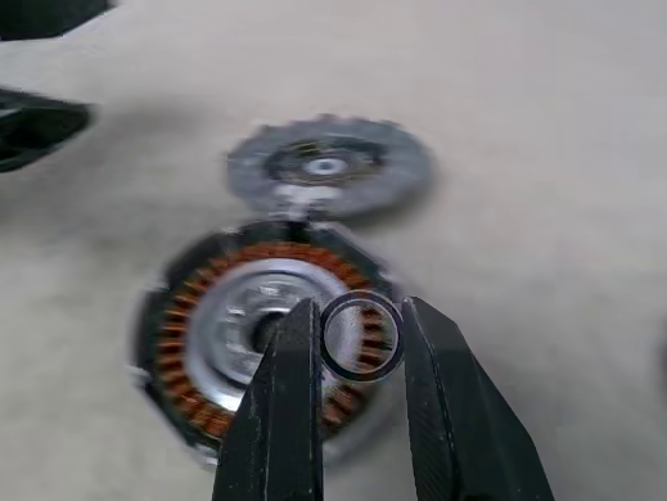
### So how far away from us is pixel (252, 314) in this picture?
Its depth is about 0.173 meters.

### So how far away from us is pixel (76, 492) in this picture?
Its depth is about 0.144 meters.

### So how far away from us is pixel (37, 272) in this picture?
Its depth is about 0.198 meters.

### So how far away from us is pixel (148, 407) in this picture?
Its depth is about 0.166 meters.

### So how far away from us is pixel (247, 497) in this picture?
Its depth is about 0.061 meters.

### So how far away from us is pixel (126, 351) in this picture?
Its depth is about 0.178 meters.

